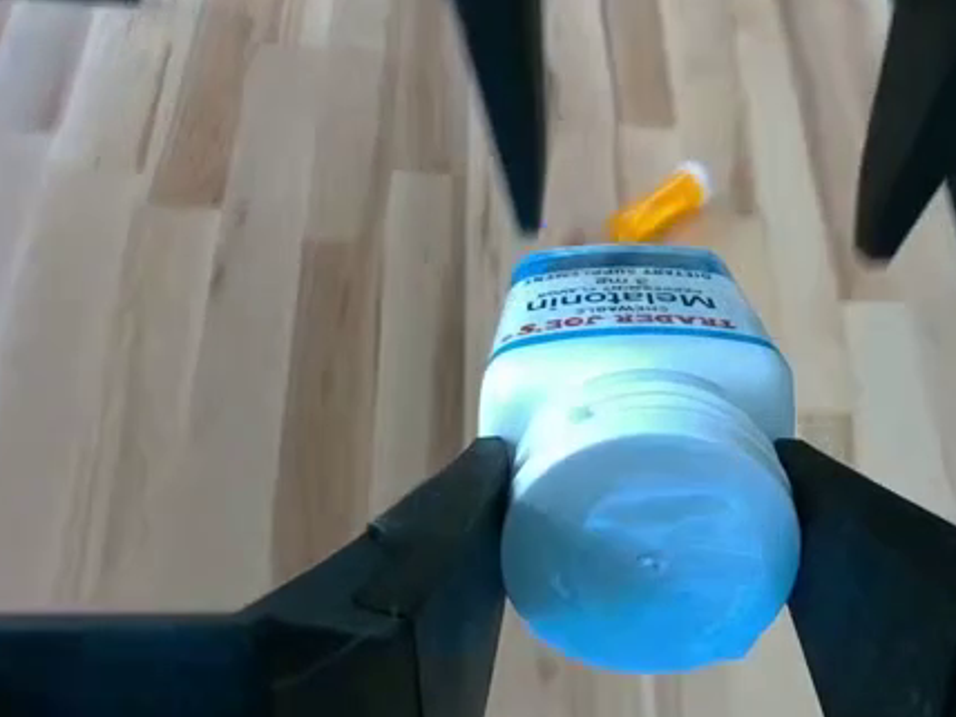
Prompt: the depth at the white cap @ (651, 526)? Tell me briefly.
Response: 8.8 centimeters from the camera.

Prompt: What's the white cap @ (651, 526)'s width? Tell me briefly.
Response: Around 3.6 centimeters, I'd say.

